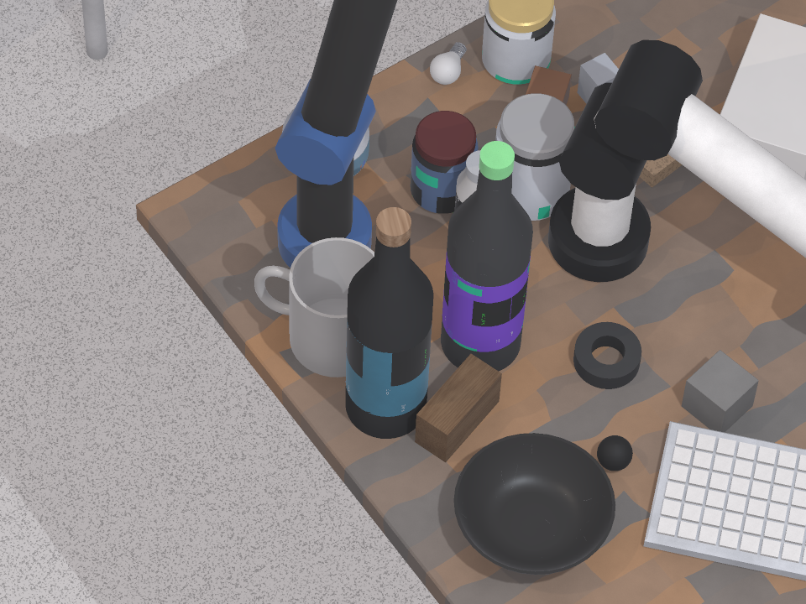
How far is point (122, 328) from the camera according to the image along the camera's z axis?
153.19 inches

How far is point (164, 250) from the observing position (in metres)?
3.05

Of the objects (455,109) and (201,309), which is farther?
(201,309)

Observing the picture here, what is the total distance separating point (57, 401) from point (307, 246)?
1.00 m

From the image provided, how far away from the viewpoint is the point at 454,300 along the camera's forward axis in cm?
287.5

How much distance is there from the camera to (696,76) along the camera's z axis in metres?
2.82

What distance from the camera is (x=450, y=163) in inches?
117.38

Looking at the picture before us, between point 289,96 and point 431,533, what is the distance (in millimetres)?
1330

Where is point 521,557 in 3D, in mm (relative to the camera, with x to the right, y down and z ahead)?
(107, 231, 2847)

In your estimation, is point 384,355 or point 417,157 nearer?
point 384,355

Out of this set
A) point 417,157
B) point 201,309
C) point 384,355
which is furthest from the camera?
point 201,309

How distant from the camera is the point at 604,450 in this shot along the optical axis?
9.456 ft

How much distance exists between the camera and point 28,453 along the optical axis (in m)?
3.79

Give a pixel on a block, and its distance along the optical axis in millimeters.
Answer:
[457, 408], 2878 millimeters

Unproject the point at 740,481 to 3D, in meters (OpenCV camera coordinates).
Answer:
(0.308, 0.165, 2.881)

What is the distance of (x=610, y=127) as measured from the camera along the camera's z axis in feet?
9.24

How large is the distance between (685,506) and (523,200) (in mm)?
352

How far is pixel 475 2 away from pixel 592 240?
4.074 ft
